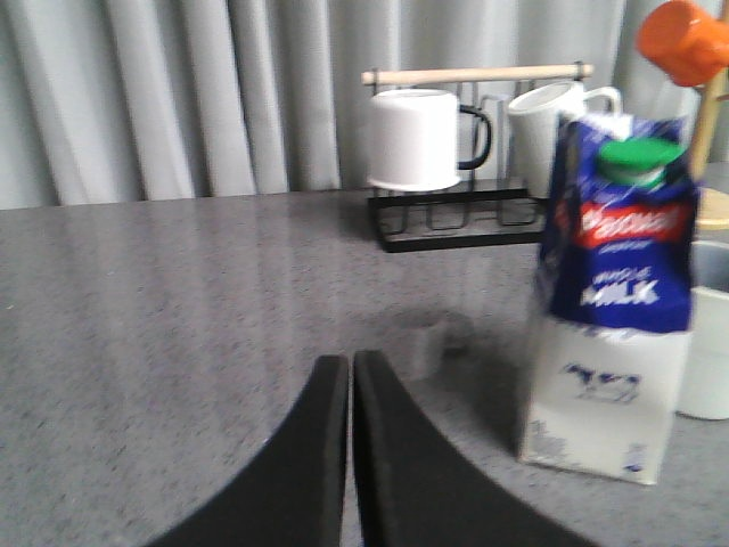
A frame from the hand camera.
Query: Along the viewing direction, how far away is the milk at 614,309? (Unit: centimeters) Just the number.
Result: 27.5
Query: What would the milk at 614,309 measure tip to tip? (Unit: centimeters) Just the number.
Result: 19.9
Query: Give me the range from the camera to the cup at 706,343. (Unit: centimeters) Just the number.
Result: 35.2
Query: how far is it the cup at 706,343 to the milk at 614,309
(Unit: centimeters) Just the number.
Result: 12.3
